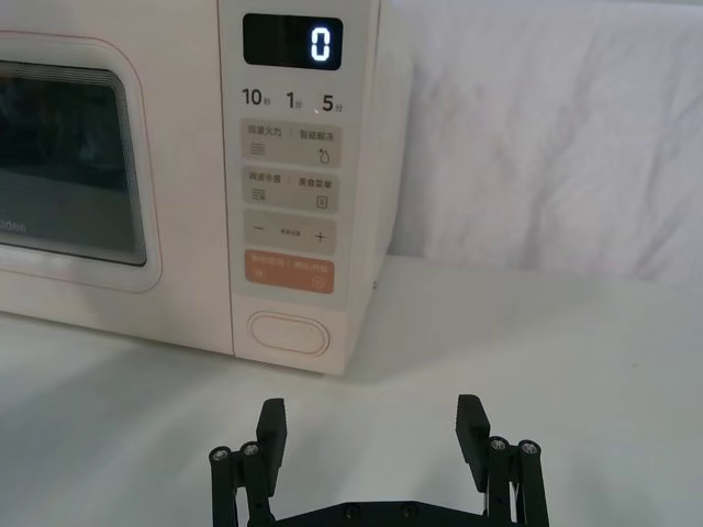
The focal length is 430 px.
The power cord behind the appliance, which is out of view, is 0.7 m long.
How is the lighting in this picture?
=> The lighting is rather dim and soft, with faint shadows on the white surface.
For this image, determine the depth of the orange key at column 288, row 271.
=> 0.27 m from the camera.
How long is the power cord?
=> The power cord is 0.7 m long.
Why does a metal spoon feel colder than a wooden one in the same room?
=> Metal conducts heat away from your hand faster than wood does.
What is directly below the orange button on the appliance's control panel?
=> A rounded, oblong door button
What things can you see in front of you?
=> A microwave, a white surface, a pale backdrop and your gripper
